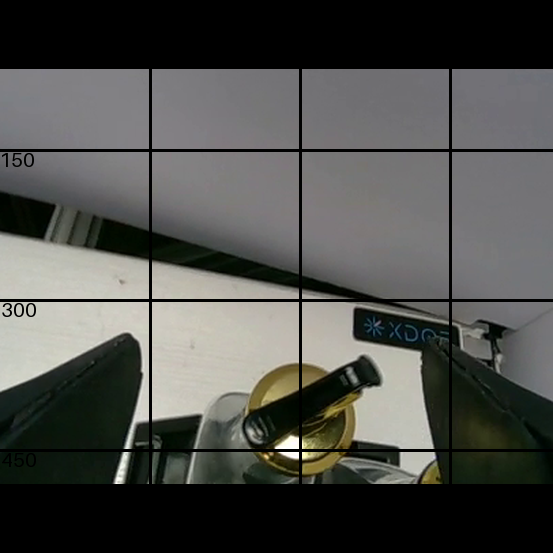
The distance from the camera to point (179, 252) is 52.1 cm.
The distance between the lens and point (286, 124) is 35.4 cm.
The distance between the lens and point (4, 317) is 42.3 cm.
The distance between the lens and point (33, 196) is 48.1 cm.
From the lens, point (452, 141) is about 34.1 cm away.
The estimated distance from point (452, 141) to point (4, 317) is 35.6 cm.
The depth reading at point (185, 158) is 40.1 cm.
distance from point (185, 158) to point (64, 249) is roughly 14.3 cm
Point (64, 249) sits 46.1 cm from the camera.
